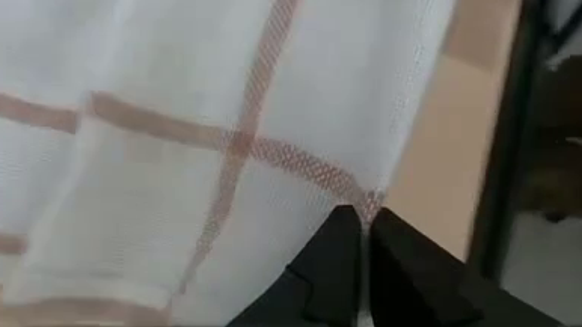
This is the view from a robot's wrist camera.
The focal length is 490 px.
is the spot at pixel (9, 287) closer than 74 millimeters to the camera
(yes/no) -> no
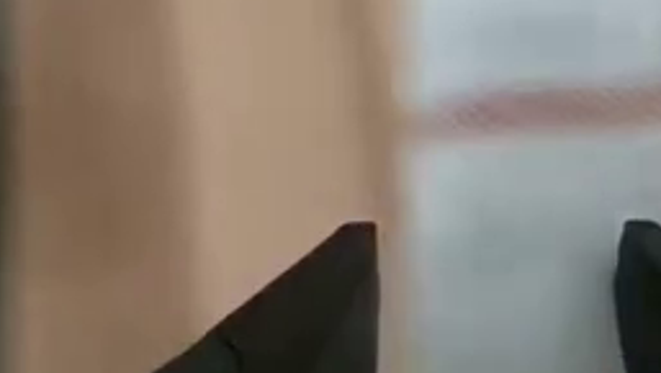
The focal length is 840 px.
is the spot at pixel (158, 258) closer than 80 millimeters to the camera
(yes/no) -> no
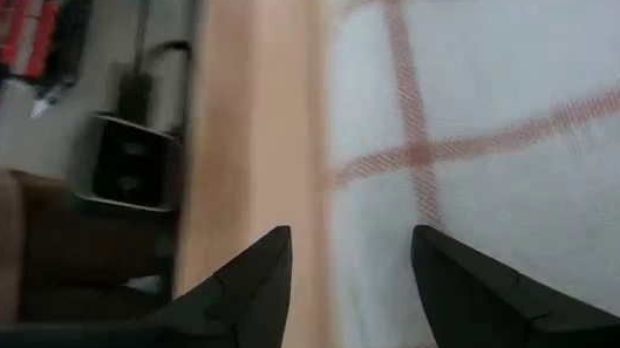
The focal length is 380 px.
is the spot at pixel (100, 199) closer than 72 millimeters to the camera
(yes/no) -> no
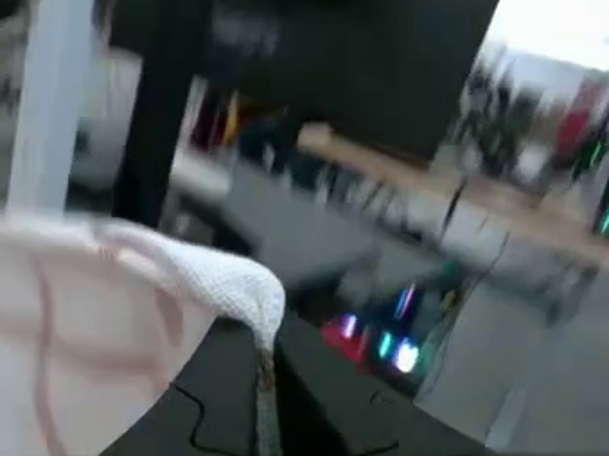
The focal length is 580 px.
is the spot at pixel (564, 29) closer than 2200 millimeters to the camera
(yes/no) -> no
